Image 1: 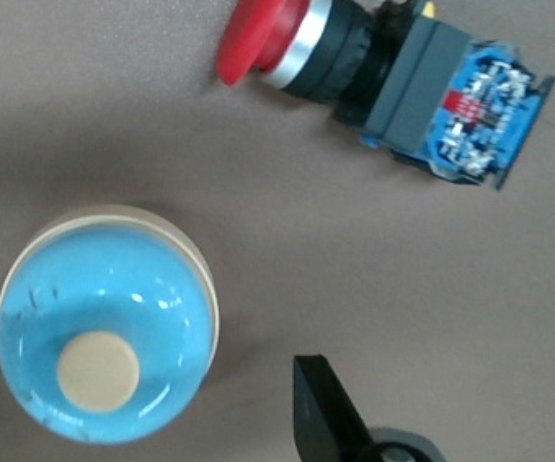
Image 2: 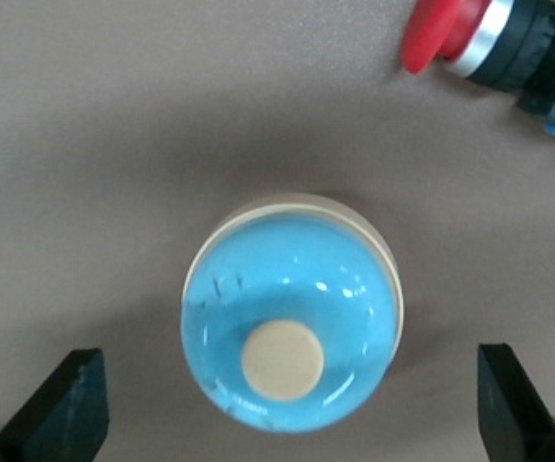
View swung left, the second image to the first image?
No
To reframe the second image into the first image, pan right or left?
Right
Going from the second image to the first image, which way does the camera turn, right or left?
Right
